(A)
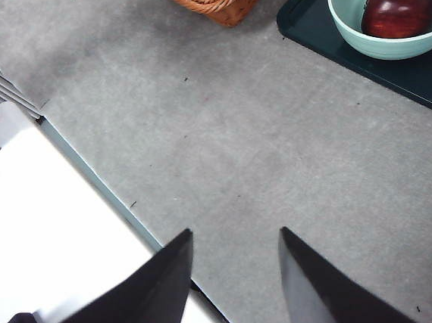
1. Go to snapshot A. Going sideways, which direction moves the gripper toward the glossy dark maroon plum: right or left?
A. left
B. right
B.
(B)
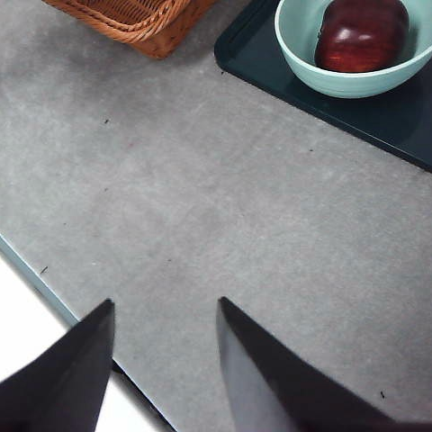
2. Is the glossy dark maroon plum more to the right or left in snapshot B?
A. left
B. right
B.
